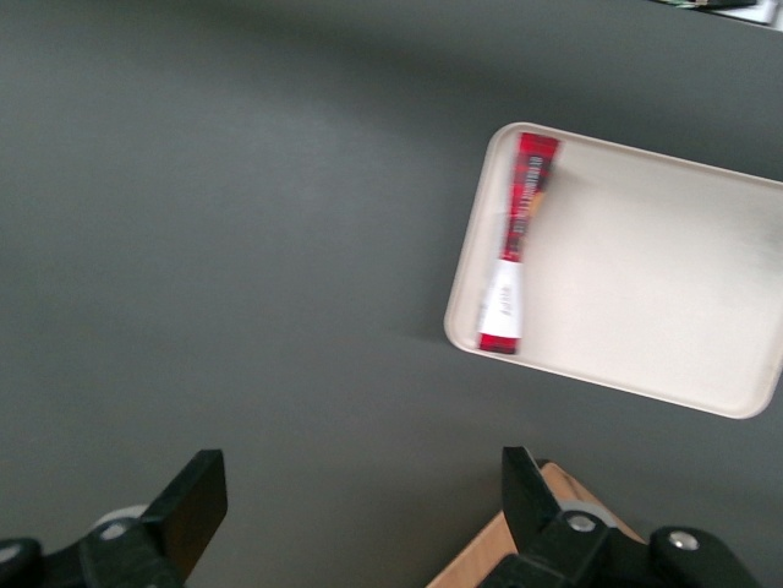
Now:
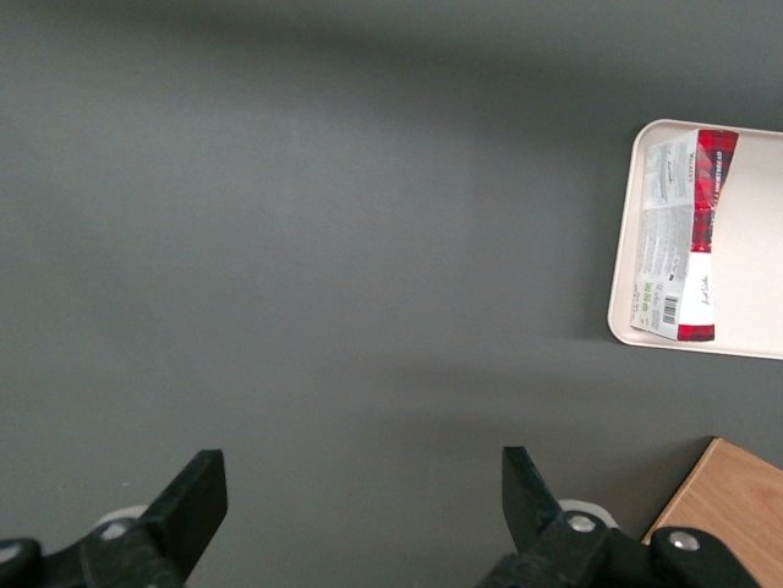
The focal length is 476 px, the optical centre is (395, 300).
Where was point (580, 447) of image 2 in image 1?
[406, 448]
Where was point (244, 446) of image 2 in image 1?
[86, 391]
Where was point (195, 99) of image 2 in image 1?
[70, 54]
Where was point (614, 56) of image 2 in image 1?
[481, 52]
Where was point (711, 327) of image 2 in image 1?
[513, 340]
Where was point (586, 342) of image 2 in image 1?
[424, 343]
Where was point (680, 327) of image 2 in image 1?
[483, 336]
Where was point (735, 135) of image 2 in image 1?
[557, 142]
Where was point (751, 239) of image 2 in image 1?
[608, 260]
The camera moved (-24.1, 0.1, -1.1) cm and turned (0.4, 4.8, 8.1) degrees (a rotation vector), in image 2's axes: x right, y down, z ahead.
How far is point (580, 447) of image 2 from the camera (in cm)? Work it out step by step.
In image 1: (406, 448)
Lens distortion: small
Corrected for the turn = (406, 448) rotated by (-0.4, -4.8, -8.1) degrees = (387, 451)
Parallax in x = 387 - 580 = -193 px
Pixels from centre = 387 - 395 = -8 px
Depth = (focal length · move right - pixels from centre · move ahead) / parallax = (476 · (-24.1) - (-8) · (-1.1)) / (-193) = (-11471.6 - 8.8) / (-193) = -11480.4 / (-193) = 59.5 cm
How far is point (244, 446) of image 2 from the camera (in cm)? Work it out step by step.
In image 1: (86, 391)
Lens distortion: small
Corrected for the turn = (86, 391) rotated by (-0.4, -4.8, -8.1) degrees = (43, 448)
Parallax in x = 43 - 244 = -201 px
Pixels from centre = 43 - 395 = -352 px
Depth = (focal length · move right - pixels from centre · move ahead) / parallax = (476 · (-24.1) - (-352) · (-1.1)) / (-201) = (-11471.6 - 387.2) / (-201) = -11858.8 / (-201) = 59.0 cm
